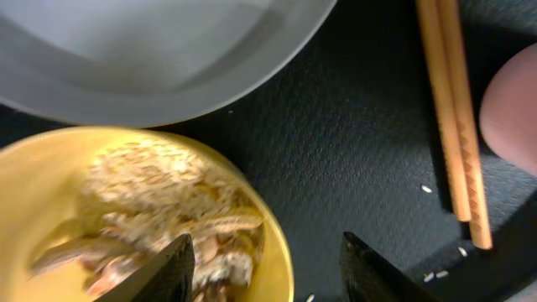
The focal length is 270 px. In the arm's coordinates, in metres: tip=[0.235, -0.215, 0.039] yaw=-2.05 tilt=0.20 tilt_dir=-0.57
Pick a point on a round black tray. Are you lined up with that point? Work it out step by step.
Round black tray: pixel (352, 143)
Where the gripper would land: (265, 217)
Offset right in the image ≈ 0.042 m
Offset up in the image ≈ 0.027 m
Image right, in the arm's axes = (cos(yaw), sin(yaw)) = (cos(-2.05), sin(-2.05)) = (-0.461, -0.887)
Image up, in the arm's axes = (-sin(yaw), cos(yaw)) = (0.887, -0.461)
Move = offset right × image right + offset up × image up = 0.042 × (-0.461, -0.887) + 0.027 × (0.887, -0.461) = (0.005, -0.050) m
Goal = tip + move = (0.235, -0.215) + (0.005, -0.050) = (0.240, -0.265) m
Length of the move = √(0.005² + (-0.050)²) = 0.050 m
Lined up (within 0.02 m)? 0.050 ≥ 0.02, so no
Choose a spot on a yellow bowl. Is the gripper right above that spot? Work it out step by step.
Yellow bowl: pixel (46, 189)
Where the gripper would land: (265, 217)
Offset right in the image ≈ -0.092 m
Offset up in the image ≈ 0.013 m
Image right, in the arm's axes = (cos(yaw), sin(yaw)) = (cos(-2.05), sin(-2.05)) = (-0.461, -0.887)
Image up, in the arm's axes = (-sin(yaw), cos(yaw)) = (0.887, -0.461)
Move = offset right × image right + offset up × image up = -0.092 × (-0.461, -0.887) + 0.013 × (0.887, -0.461) = (0.054, 0.076) m
Goal = tip + move = (0.235, -0.215) + (0.054, 0.076) = (0.289, -0.139) m
Length of the move = √(0.054² + 0.076²) = 0.093 m
Lined up (within 0.02 m)? 0.093 ≥ 0.02, so no
